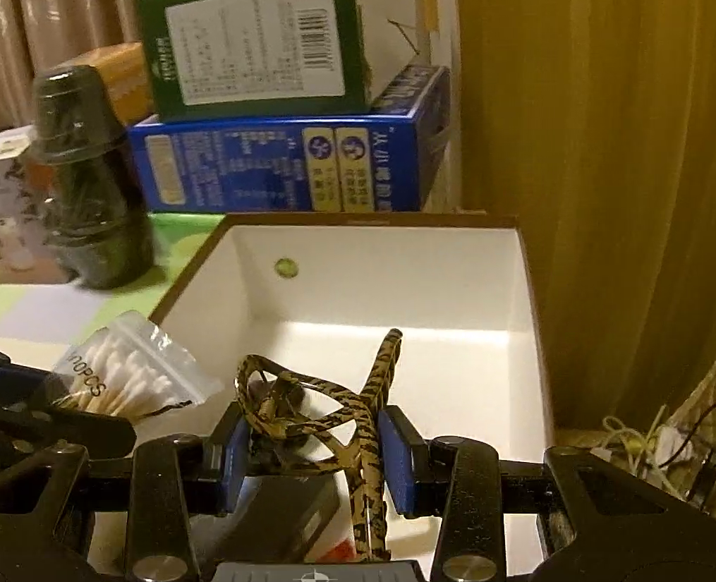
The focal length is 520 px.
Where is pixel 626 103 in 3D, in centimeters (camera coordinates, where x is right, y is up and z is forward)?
(33.0, 22.5, 55.6)

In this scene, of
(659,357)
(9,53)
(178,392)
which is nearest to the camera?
(178,392)

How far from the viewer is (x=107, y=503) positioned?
81 mm

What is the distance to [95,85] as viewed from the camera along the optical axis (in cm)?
44.7

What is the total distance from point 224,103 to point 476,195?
34.6cm

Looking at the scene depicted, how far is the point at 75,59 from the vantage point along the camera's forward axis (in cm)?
48.2

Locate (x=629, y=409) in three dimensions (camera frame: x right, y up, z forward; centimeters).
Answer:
(48.3, -20.6, 83.3)

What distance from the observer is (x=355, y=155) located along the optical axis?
419mm

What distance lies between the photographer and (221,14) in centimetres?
37.9

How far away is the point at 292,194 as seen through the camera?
17.99 inches

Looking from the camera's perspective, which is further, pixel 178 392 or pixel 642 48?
pixel 642 48

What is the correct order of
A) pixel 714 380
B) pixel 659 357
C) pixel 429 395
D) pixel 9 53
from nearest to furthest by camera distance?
pixel 429 395, pixel 714 380, pixel 659 357, pixel 9 53

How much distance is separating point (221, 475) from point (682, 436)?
0.77m

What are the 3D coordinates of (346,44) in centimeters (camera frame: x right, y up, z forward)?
(-0.6, 18.8, 37.3)

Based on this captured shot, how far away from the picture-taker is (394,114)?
40.4 centimetres

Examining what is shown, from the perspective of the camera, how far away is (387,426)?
0.12m

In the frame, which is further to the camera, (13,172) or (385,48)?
(13,172)

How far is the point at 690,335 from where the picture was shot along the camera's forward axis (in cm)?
73.6

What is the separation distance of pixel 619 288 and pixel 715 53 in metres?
0.36

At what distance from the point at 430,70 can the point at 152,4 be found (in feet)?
0.97

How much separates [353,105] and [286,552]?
324 millimetres

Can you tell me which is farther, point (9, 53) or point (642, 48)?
point (9, 53)

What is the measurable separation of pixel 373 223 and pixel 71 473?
14.23 inches
